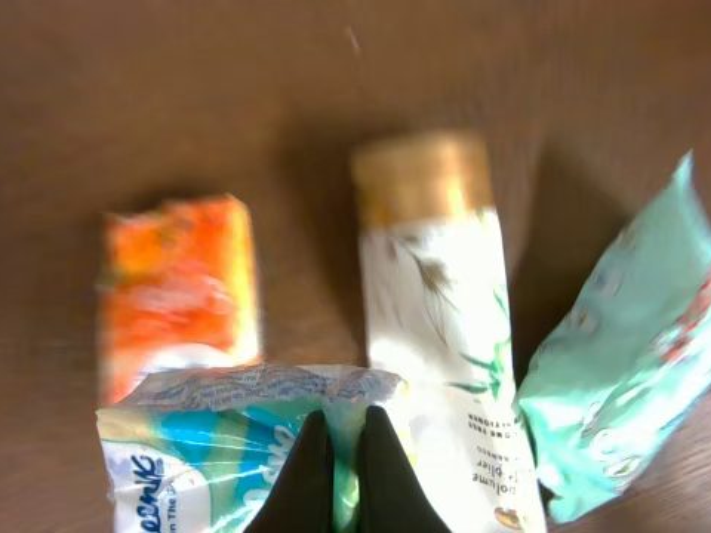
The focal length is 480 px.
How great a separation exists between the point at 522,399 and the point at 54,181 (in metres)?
0.211

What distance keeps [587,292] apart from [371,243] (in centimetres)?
9.6

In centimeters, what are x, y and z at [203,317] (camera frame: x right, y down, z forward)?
(-5.5, 1.9, 17.4)

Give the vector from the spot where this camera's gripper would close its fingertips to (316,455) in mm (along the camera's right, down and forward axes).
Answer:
(-5, -4, -19)

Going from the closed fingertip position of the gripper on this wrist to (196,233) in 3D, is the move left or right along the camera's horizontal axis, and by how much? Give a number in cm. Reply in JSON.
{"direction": "left", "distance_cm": 5.7}

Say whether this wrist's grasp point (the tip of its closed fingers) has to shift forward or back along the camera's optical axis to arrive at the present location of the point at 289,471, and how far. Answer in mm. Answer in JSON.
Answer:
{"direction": "back", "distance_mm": 24}

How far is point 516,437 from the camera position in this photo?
17.2 cm

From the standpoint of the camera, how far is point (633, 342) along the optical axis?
18.2 centimetres

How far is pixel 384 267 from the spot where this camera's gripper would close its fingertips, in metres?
0.095

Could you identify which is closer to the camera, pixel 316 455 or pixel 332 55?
pixel 316 455

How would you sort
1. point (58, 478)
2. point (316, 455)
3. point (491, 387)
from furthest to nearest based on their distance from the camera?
point (58, 478)
point (491, 387)
point (316, 455)

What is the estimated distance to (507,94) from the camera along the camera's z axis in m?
0.223

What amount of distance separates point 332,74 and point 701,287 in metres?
0.172

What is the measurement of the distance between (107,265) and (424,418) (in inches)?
5.72

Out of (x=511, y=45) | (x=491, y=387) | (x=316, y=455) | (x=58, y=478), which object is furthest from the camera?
(x=511, y=45)

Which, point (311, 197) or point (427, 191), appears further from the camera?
point (311, 197)

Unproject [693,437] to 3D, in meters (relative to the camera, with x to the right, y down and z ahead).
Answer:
(0.154, 0.078, 0.217)

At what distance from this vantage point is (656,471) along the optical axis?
0.215m

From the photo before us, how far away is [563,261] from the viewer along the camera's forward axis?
21.9cm

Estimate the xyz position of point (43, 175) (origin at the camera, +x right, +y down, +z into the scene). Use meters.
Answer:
(-0.134, -0.039, 0.205)

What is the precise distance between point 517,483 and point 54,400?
18.7 centimetres

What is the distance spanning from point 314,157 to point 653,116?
163mm

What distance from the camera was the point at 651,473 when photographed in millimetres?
214

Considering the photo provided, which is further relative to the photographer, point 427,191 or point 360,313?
point 360,313

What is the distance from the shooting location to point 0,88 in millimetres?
206

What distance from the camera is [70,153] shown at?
0.676ft

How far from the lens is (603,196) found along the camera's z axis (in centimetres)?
22.3
